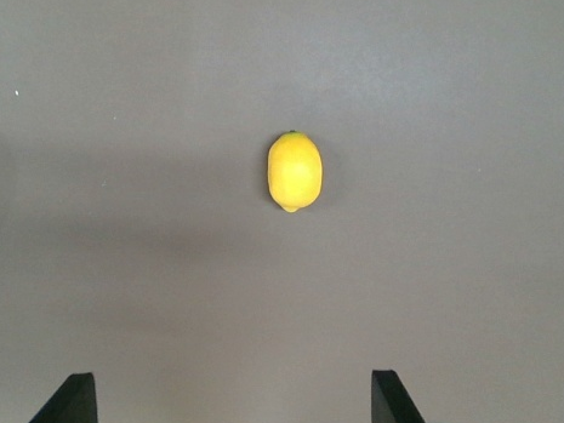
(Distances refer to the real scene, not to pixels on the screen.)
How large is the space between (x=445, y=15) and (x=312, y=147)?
8.44 inches

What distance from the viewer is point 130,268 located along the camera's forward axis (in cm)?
58.7

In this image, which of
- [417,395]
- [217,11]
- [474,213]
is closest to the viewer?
[217,11]

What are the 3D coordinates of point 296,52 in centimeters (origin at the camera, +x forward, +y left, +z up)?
(53.9, -1.6, 18.3)

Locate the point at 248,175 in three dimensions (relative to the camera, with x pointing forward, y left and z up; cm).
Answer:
(56.8, 4.2, 4.4)

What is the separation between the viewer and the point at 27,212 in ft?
1.863

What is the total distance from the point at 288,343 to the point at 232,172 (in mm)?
236

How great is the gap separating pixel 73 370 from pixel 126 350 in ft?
0.259

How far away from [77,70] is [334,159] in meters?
0.319

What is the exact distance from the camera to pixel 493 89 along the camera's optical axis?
55.6 cm

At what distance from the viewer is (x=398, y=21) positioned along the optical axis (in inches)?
21.06

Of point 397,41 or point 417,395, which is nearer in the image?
point 397,41

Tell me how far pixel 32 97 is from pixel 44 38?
7.0 cm

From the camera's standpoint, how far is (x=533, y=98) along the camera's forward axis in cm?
56.0

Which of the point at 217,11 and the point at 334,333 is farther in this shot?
the point at 334,333

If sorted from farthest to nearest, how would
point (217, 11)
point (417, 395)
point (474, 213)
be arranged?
1. point (417, 395)
2. point (474, 213)
3. point (217, 11)

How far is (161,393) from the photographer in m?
0.627

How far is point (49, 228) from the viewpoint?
1.878 feet

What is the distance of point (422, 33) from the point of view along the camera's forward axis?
0.539 m

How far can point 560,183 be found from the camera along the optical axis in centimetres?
58.5

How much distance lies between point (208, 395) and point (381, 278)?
281 mm

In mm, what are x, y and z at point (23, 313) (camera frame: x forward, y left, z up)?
(595, 336, -133)
